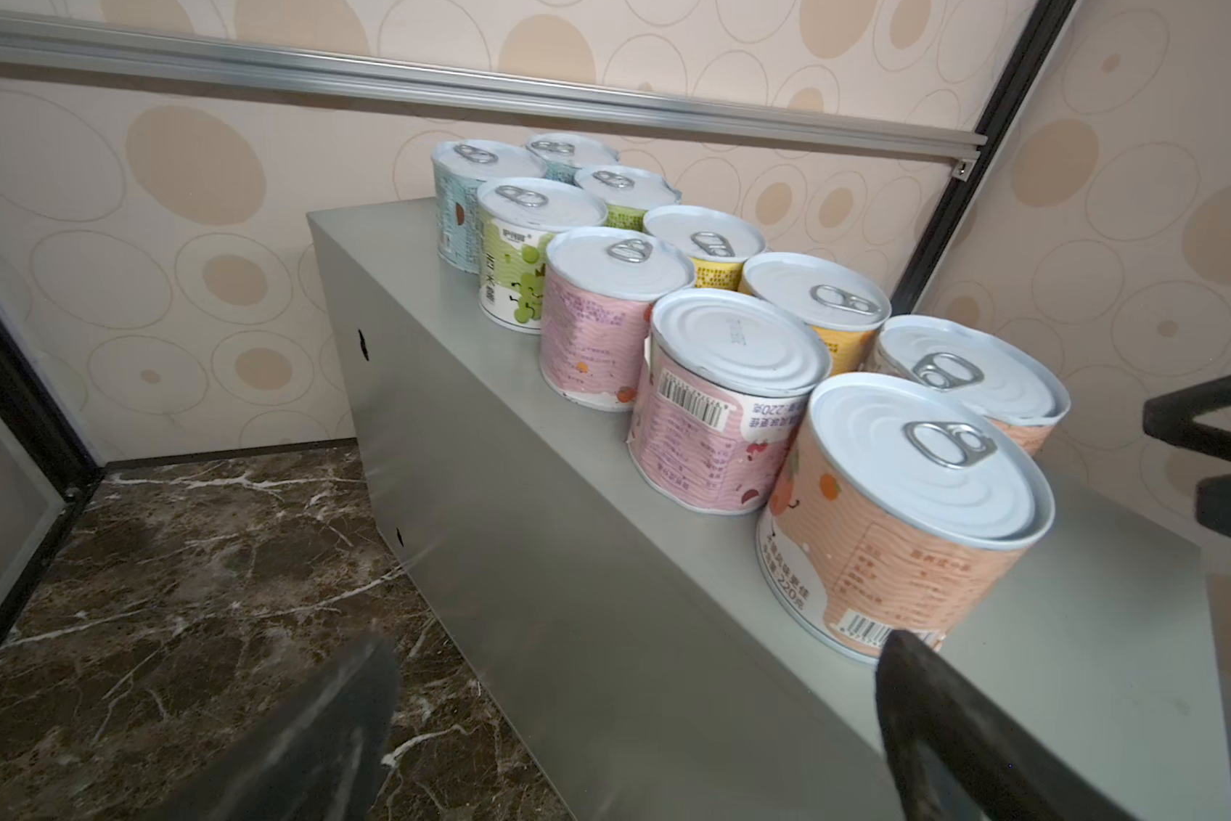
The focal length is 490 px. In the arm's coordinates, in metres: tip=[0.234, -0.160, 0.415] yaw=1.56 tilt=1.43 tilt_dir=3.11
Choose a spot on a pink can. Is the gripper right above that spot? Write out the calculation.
Pink can: at (612, 268)
Going straight down, the gripper lands at: (627, 668)
Error right in the picture ~ -0.008 m
Error up in the picture ~ 0.171 m
Picture right, in the arm's axes = (cos(yaw), sin(yaw)) = (cos(1.56), sin(1.56)) = (0.011, 1.000)
Picture up, in the arm's axes = (-sin(yaw), cos(yaw)) = (-1.000, 0.011)
Move = error right * picture right + error up * picture up = -0.008 * (0.011, 1.000) + 0.171 * (-1.000, 0.011) = (-0.171, -0.006) m
Goal = tip + move = (0.234, -0.160) + (-0.171, -0.006) = (0.063, -0.166) m
Distance to move = sqrt((-0.171)**2 + (-0.006)**2) = 0.171 m
Lined up (within 0.02 m)? 0.171 >= 0.02, so no
